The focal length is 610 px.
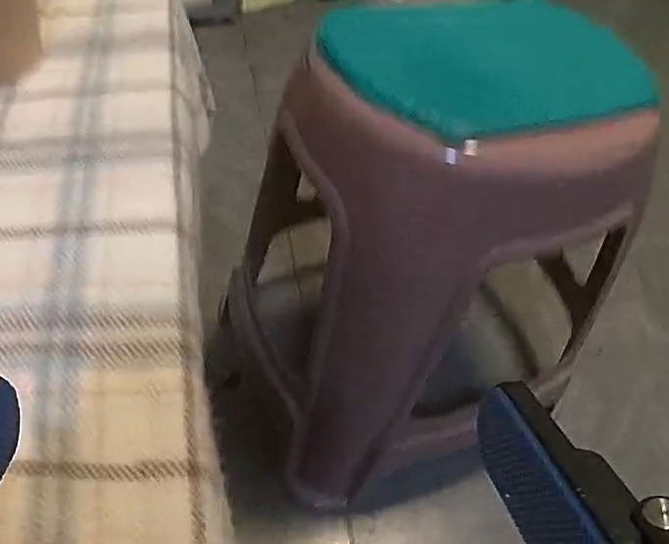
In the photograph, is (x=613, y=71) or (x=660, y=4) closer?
(x=613, y=71)

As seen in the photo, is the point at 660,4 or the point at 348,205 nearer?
the point at 348,205

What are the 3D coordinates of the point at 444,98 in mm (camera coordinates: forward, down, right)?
(405, -118, 78)

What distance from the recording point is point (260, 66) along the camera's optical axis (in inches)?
49.00

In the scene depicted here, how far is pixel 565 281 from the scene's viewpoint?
744 mm

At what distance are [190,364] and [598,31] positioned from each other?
52.1 centimetres

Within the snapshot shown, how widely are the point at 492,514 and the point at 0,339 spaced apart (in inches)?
26.01

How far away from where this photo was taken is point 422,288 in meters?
0.444

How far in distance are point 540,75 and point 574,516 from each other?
435mm

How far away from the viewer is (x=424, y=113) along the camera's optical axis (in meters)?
0.389

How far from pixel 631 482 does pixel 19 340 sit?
2.600 feet

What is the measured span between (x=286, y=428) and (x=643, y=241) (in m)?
0.769

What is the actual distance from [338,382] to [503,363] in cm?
38.3

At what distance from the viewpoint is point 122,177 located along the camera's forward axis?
255mm

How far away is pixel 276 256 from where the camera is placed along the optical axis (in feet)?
2.967

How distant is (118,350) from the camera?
0.199m

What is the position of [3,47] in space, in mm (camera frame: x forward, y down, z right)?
(273, -118, -175)

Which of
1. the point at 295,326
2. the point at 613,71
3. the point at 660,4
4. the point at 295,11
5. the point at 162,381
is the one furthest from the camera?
the point at 660,4

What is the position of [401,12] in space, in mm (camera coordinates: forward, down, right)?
(482, -218, 62)

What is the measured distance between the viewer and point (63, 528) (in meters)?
0.157

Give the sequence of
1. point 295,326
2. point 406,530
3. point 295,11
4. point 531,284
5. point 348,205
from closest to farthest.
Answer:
1. point 348,205
2. point 406,530
3. point 295,326
4. point 531,284
5. point 295,11

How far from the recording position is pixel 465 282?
0.440 meters

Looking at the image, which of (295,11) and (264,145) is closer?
(264,145)
